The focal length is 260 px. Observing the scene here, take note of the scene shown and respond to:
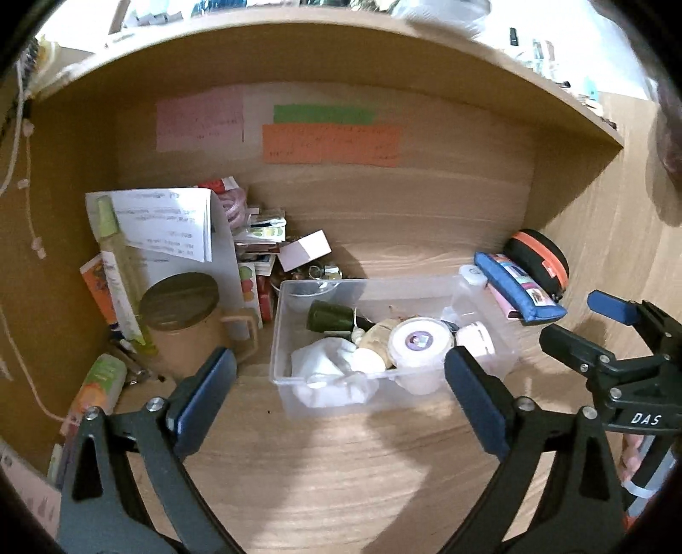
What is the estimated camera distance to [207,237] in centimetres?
21.6

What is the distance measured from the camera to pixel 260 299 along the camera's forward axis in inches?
13.29

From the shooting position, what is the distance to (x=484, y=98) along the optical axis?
0.275 metres

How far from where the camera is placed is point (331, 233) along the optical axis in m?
0.425

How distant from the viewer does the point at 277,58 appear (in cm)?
19.6

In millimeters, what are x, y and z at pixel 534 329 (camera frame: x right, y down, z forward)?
(341, 95, 362)

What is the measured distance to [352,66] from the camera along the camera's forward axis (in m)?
0.229

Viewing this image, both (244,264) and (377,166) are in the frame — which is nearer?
(244,264)

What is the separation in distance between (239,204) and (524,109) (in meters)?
0.442

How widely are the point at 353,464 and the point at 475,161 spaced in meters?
0.487

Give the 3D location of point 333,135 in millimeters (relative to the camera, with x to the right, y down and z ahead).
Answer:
(-10, -207, 348)

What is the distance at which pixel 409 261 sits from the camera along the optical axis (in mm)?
474

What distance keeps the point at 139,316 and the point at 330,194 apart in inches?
12.99

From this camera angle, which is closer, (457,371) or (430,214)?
(457,371)

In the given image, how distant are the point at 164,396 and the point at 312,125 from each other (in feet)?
1.341

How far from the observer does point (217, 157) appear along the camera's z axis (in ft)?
1.086

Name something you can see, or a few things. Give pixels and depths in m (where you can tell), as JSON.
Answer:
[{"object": "purple label", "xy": [420, 341], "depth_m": 0.249}, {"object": "pink round case", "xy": [480, 337], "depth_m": 0.245}, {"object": "dark green bottle", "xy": [330, 315], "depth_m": 0.322}, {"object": "white crumpled bag", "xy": [328, 371]}, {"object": "clear plastic bin", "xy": [294, 395]}, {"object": "brown lidded mug", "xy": [183, 320], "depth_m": 0.194}]

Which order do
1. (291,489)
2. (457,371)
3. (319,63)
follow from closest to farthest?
(457,371) < (291,489) < (319,63)
